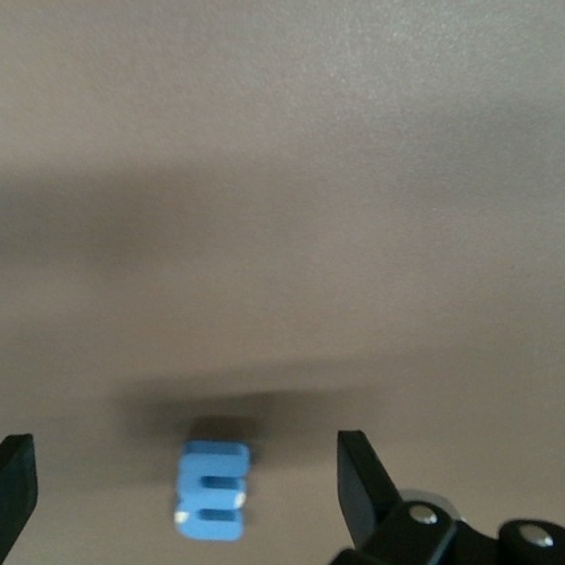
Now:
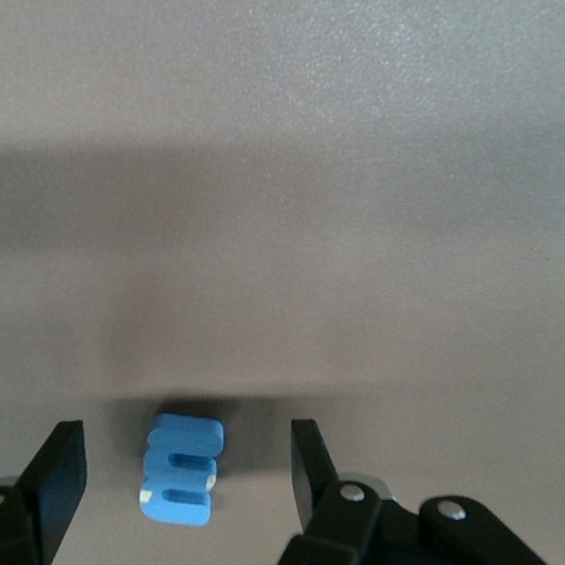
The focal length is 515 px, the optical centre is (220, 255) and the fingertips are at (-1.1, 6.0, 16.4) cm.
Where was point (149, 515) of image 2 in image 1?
[184, 533]
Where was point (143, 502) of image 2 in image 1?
[179, 522]
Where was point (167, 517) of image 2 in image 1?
[202, 535]
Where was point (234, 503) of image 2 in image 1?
[264, 516]
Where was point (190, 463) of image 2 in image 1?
[220, 484]
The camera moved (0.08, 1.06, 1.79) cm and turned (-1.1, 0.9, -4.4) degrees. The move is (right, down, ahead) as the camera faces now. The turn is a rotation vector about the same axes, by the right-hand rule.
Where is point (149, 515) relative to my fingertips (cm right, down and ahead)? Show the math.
In image 1: (184, 533)
Lens distortion: small
With the camera's turn undone = (184, 533) rotated by (1.1, -0.9, 4.4) degrees = (156, 517)
Disparity in x = 156 − 149 = 7 px, too small to triangulate
Estimated depth ≈ 15.9 cm
Right of the camera = (x − centre x) × depth / focal length = (149 − 220) × 15.9 / 515 = -2.2 cm
Down from the camera = (y − centre y) × depth / focal length = (515 − 255) × 15.9 / 515 = 8.0 cm
From the fingertips = (right, down, depth) − fingertips = (-2.2, 8.0, 15.9) − (-1.1, 6.0, 16.4) = (-1.1, 2.0, -0.5) cm
If I closed now, would that point be between the fingertips? no
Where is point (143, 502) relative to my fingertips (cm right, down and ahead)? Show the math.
In image 1: (179, 522)
Lens distortion: small
With the camera's turn undone = (179, 522) rotated by (1.1, -0.9, 4.4) degrees = (151, 506)
Disparity in x = 151 − 143 = 8 px, too small to triangulate
Estimated depth ≈ 15.7 cm
Right of the camera = (x − centre x) × depth / focal length = (143 − 220) × 15.7 / 515 = -2.3 cm
Down from the camera = (y − centre y) × depth / focal length = (502 − 255) × 15.7 / 515 = 7.5 cm
From the fingertips = (right, down, depth) − fingertips = (-2.3, 7.5, 15.7) − (-1.1, 6.0, 16.4) = (-1.2, 1.5, -0.7) cm
If I closed now, would that point be between the fingertips? maybe
